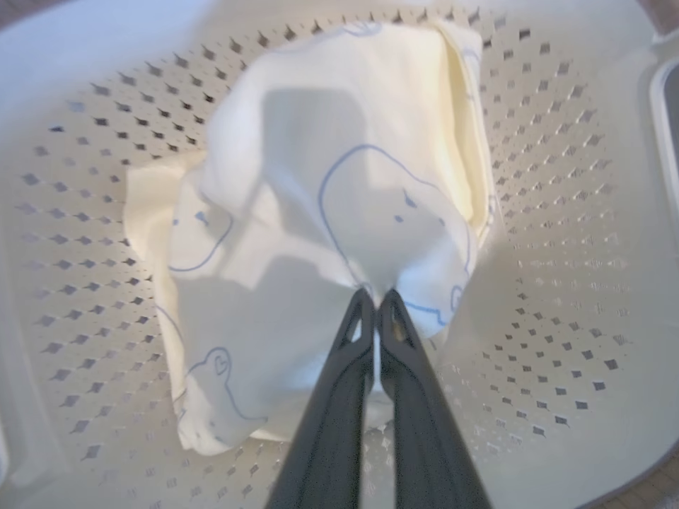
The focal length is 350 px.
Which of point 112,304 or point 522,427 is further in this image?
point 112,304

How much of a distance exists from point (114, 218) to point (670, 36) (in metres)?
0.279

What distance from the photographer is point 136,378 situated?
0.713 ft

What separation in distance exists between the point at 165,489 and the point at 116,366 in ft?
0.240

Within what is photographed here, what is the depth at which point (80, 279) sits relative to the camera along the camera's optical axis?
203mm

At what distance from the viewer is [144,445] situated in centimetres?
19.8

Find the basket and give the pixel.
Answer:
(564, 177)

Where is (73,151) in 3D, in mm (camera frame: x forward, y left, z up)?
(187, 136, 53)

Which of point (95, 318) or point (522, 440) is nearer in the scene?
point (522, 440)

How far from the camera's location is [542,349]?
179 mm

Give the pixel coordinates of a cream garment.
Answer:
(353, 177)

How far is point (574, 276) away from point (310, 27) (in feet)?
0.587

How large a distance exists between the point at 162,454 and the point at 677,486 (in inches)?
9.15

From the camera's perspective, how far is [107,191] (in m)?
0.210

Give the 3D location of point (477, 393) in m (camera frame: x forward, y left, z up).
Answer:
(0.188, -0.077, -0.078)

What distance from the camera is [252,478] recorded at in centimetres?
18.0

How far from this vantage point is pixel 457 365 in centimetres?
21.5

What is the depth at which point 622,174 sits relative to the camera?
5.28 inches
